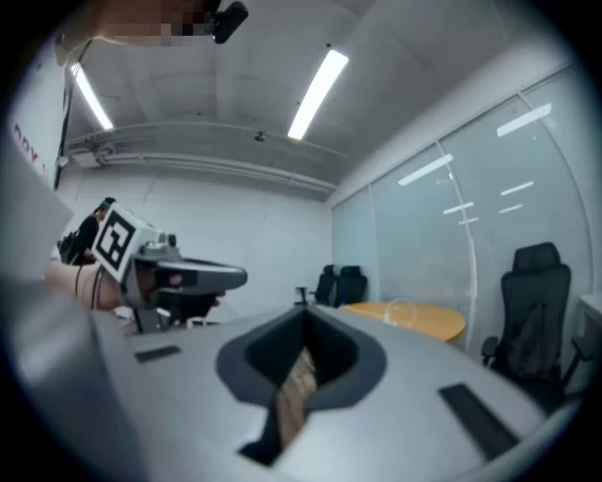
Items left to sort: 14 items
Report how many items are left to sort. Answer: There are 14 items left to sort.
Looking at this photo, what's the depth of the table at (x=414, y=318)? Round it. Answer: 79 cm, roughly.
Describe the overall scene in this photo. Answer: A wide fisheye view shows a white-walled office with long ceiling lights, frosted glass panels and several black office chairs. A grey and black gripper device fills the foreground, and another handheld device with a black-and-white square marker is on the left. A yellow-orange table stands near the glass, and a person in dark clothing is in the background on the left.
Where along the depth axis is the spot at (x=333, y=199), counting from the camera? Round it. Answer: Maybe 278 cm.
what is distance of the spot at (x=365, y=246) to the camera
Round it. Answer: Looks like 194 cm.
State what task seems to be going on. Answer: Operating handheld grippers, exact task unclear.
